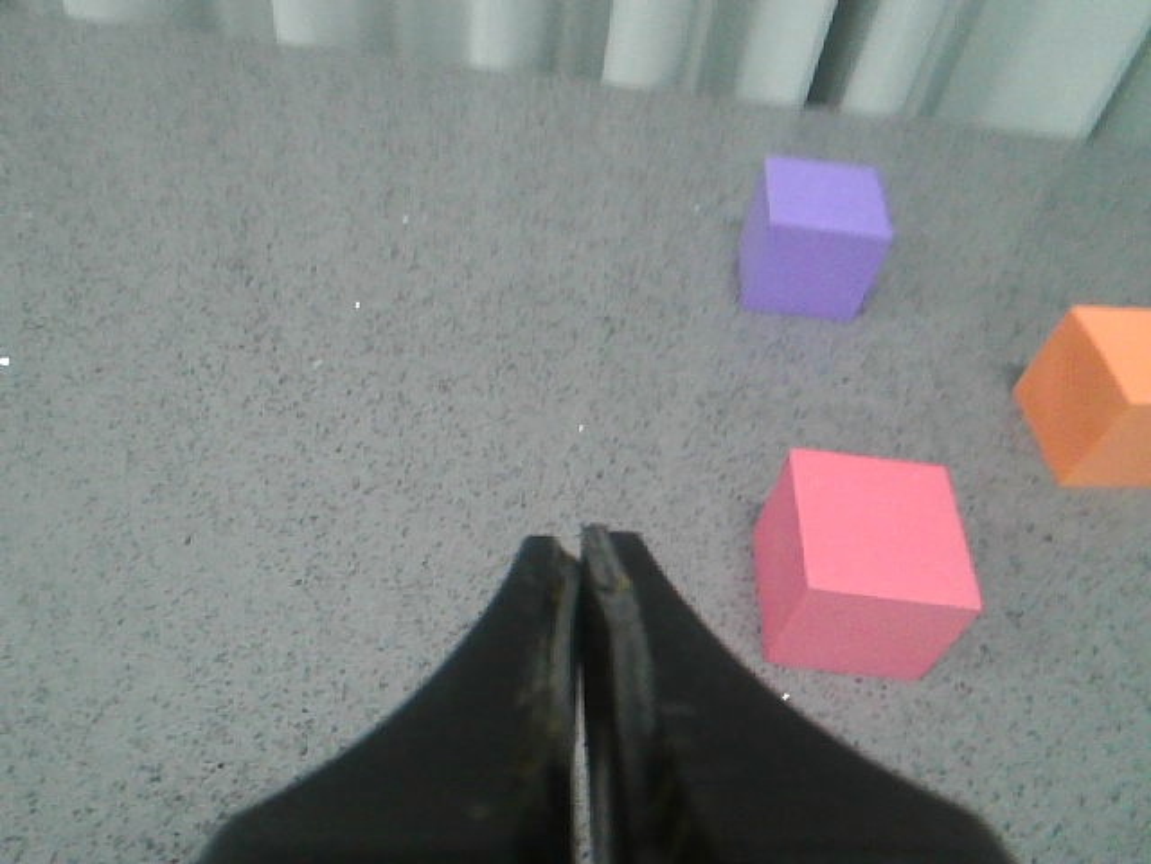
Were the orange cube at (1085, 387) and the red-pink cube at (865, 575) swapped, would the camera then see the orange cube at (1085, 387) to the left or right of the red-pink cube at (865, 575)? left
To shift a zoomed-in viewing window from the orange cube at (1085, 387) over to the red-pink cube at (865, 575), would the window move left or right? left
